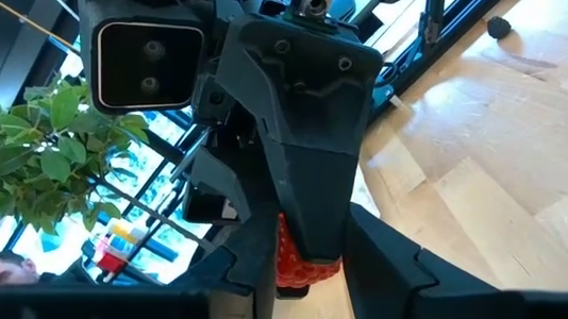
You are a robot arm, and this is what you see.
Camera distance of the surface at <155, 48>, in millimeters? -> Close to 152 millimeters.
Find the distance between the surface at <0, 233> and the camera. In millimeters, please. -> Estimated at 3193 millimeters.
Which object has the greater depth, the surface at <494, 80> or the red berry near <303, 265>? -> The surface at <494, 80> is further.
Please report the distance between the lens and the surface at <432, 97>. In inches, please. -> About 18.2 inches.
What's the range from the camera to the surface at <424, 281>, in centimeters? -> It's roughly 6.1 centimeters from the lens.
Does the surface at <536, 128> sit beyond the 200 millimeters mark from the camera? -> Yes.
